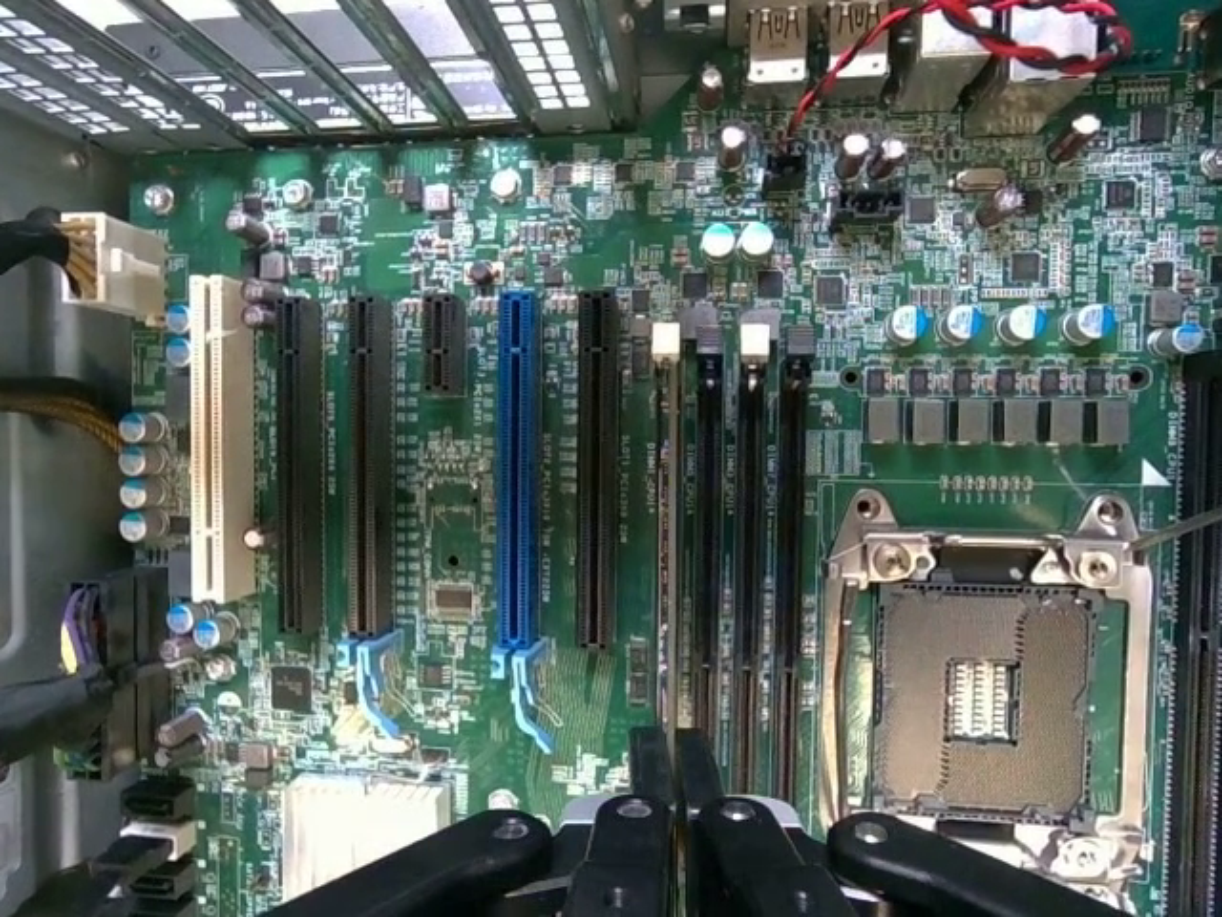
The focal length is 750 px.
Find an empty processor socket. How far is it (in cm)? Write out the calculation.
Position in the image: (982, 671)
Edge pixels: (977, 814), (988, 587)
Span in pixels = √((988 − 977)² + (814 − 587)²) = 227 px
Actual span ≈ 5.7 cm
Depth = focal length × actual span / span in pixels = 750 × 5.7 / 227 = 18.8 cm
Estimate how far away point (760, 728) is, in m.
0.191
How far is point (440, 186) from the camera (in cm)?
19.9
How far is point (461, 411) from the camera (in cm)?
20.2
